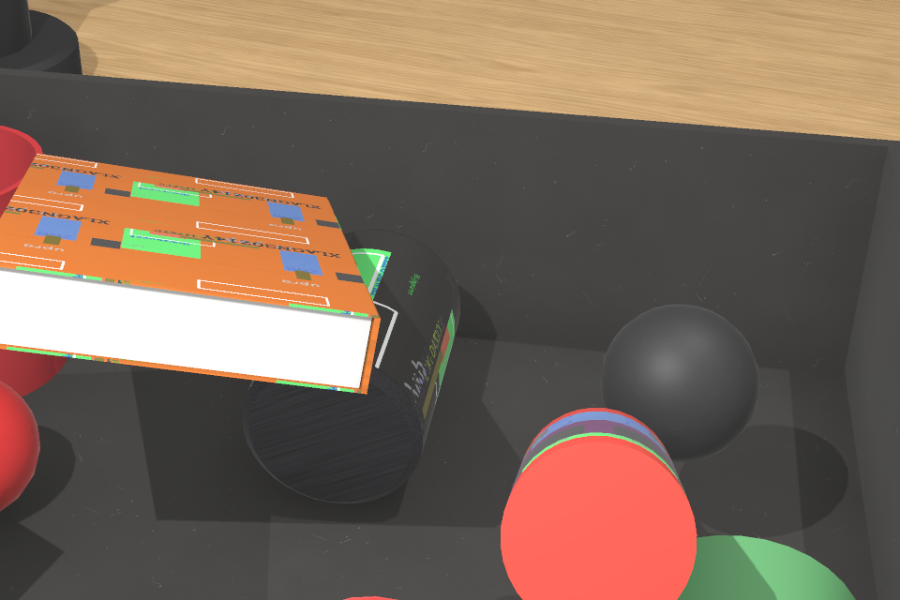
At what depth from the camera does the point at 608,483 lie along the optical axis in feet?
1.232

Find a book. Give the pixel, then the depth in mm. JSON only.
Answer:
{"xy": [183, 277], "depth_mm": 461}

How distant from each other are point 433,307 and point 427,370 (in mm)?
38

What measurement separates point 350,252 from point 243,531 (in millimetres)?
125

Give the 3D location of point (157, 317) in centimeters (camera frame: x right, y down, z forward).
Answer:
(-9.2, 0.5, 45.0)

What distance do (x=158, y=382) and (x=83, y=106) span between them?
135 mm

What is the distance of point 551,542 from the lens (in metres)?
0.377

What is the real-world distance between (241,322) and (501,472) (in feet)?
0.627

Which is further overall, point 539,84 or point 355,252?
point 539,84

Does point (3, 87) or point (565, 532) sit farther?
point (3, 87)

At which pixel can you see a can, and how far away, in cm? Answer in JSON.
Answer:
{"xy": [398, 399], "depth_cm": 55.7}

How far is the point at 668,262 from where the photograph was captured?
0.670m

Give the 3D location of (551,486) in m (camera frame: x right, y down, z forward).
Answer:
(0.027, 0.049, 0.377)

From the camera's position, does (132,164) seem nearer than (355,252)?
No

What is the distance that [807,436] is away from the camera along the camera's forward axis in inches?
25.14

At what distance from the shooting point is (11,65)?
0.903 metres

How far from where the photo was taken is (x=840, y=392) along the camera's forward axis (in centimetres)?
66.9

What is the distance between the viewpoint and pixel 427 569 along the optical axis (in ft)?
1.835

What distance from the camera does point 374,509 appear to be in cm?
59.0
